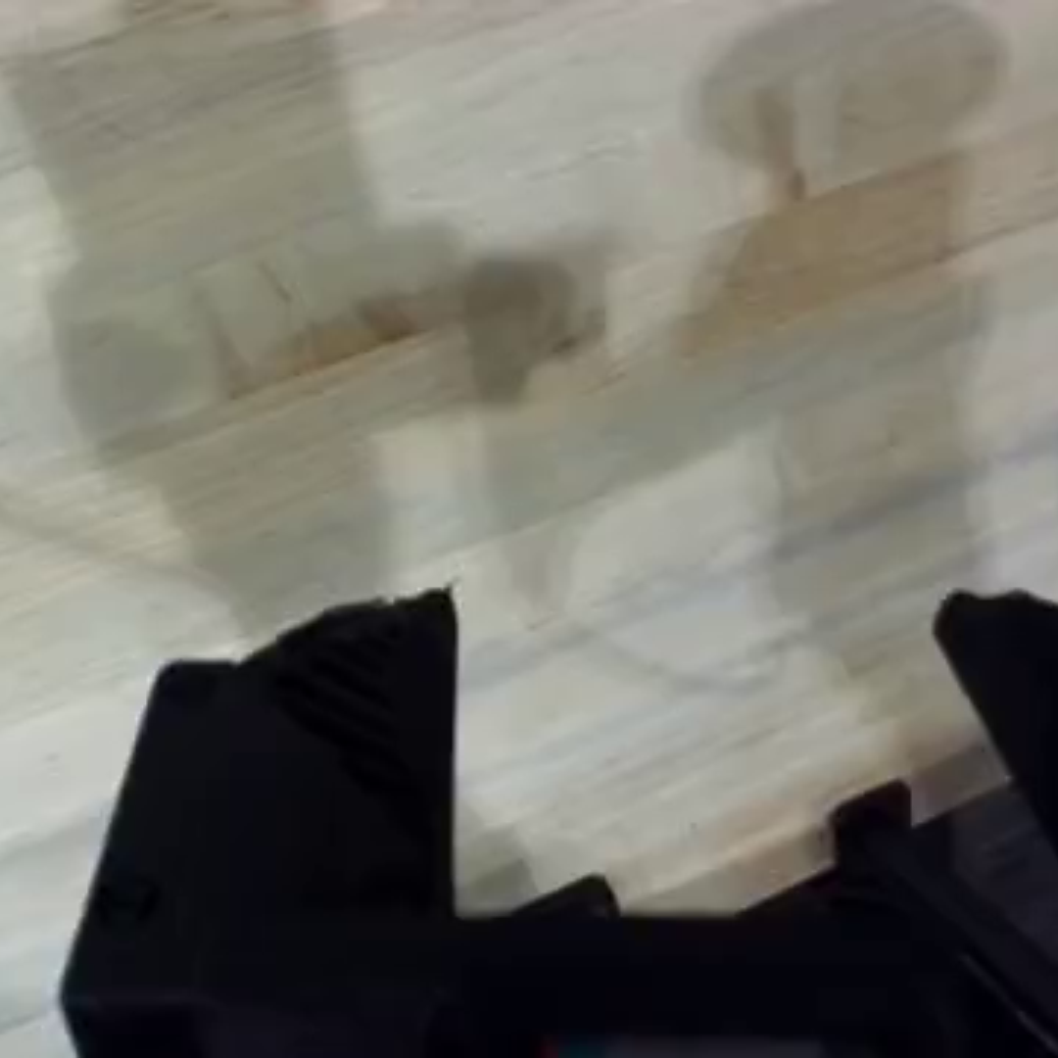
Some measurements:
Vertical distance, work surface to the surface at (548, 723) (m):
0.00
